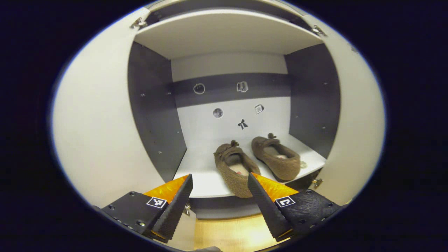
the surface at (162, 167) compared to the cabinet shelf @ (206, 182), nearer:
The surface at (162, 167)
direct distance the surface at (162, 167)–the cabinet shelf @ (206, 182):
0.12 meters
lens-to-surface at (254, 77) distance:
0.39 meters
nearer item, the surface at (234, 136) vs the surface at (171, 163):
The surface at (171, 163)
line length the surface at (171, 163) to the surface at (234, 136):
0.28 meters
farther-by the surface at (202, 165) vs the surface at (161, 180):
0.16 meters
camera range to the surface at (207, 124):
0.44 meters
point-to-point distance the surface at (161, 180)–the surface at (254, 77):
0.48 meters
